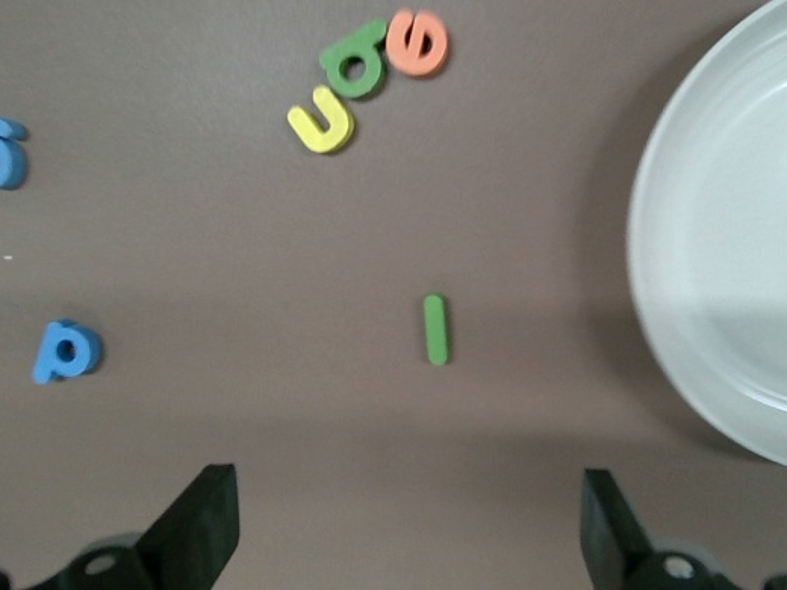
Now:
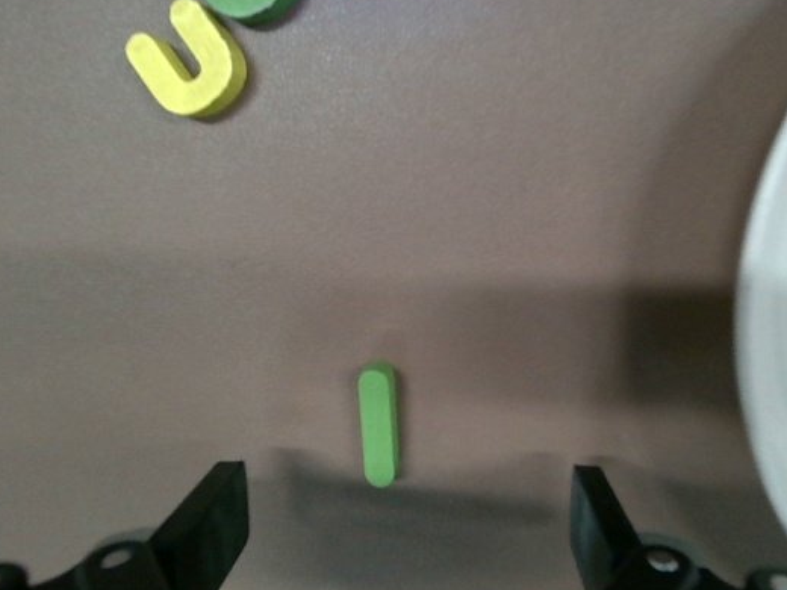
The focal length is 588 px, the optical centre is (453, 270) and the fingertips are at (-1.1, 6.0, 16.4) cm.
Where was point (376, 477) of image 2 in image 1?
[436, 360]
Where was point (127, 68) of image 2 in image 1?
[288, 126]
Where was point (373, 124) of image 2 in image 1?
[426, 154]
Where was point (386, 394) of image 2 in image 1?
[441, 307]
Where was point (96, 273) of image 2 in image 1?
[267, 246]
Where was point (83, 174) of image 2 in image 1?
[259, 189]
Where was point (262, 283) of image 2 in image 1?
[365, 247]
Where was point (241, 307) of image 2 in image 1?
[352, 262]
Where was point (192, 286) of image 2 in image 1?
[324, 250]
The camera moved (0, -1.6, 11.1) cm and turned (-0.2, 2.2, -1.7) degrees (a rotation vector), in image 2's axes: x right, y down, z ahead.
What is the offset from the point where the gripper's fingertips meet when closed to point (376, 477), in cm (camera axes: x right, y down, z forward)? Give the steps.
Same point in image 1: (436, 360)
Lens distortion: small
Corrected for the turn = (436, 360) rotated by (0.2, -2.2, 1.7) degrees = (411, 357)
Parallax in y = 357 - 477 = -120 px
Pixels from centre = 357 - 270 = 87 px
Depth = (focal length * move down - pixels from centre * move ahead) / parallax = (588 * (-1.6) - 87 * 11.1) / (-120) = (-940.8 - 965.7) / (-120) = -1906.5 / (-120) = 15.9 cm
Right of the camera = (x - centre x) * depth / focal length = (376 - 453) * 15.9 / 588 = -2.1 cm
Down from the camera = (y - centre y) * depth / focal length = (477 - 270) * 15.9 / 588 = 5.6 cm
Offset = (right, down, depth) - fingertips = (-2.1, 5.6, 15.9) - (-1.1, 6.0, 16.4) = (-1.0, -0.4, -0.5) cm
Is that point where the fingertips would close? yes
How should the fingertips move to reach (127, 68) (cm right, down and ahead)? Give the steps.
Same point in image 1: (288, 126)
Lens distortion: small
Corrected for the turn = (288, 126) rotated by (0.2, -2.2, 1.7) degrees = (268, 117)
Parallax in x = 268 - 127 = 141 px
Pixels from centre = 268 - 453 = -185 px
Depth = (focal length * move right - pixels from centre * move ahead) / parallax = (588 * 0 - (-185) * 11.1) / 141 = (0 - (-2053.5)) / 141 = 2053.5 / 141 = 14.6 cm
Right of the camera = (x - centre x) * depth / focal length = (127 - 453) * 14.6 / 588 = -8.1 cm
Down from the camera = (y - centre y) * depth / focal length = (68 - 270) * 14.6 / 588 = -5.0 cm
Offset = (right, down, depth) - fingertips = (-8.1, -5.0, 14.6) - (-1.1, 6.0, 16.4) = (-7.0, -11.0, -1.8) cm
Is that point where the fingertips would close? no
